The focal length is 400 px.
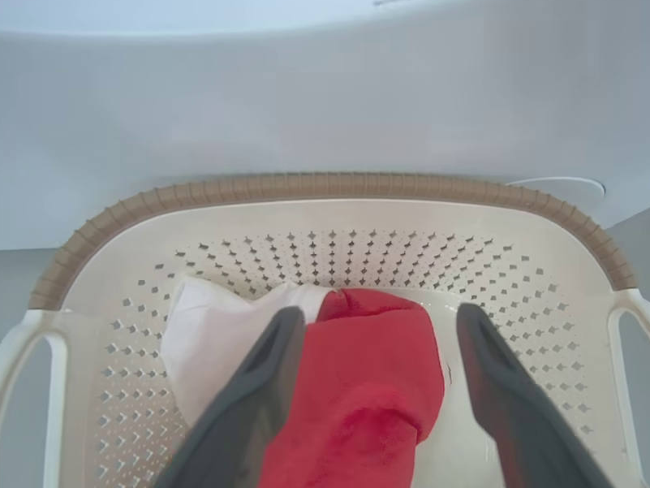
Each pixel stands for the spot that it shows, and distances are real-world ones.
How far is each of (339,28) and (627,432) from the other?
0.203 m

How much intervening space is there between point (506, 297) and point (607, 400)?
7.6 centimetres

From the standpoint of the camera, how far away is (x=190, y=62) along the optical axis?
157 millimetres

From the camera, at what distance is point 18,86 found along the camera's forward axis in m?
0.166

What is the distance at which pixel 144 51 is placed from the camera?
0.495 feet

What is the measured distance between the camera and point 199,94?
0.572 feet

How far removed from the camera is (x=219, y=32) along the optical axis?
0.473 ft

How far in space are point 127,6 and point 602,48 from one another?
0.172m

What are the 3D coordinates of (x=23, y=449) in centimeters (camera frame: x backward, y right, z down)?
(-23.1, -17.2, 11.7)

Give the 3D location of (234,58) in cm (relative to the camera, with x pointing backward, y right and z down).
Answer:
(-15.5, -3.3, -6.7)

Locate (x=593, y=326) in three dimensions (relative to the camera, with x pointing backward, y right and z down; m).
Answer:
(-0.169, 0.127, 0.039)

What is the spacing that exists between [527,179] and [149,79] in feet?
0.738

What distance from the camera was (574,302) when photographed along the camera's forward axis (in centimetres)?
17.9

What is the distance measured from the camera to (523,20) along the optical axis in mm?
138

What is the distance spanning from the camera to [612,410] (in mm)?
156

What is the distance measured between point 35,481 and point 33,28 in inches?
9.34

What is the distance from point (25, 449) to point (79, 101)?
0.649ft

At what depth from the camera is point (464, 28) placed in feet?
0.466
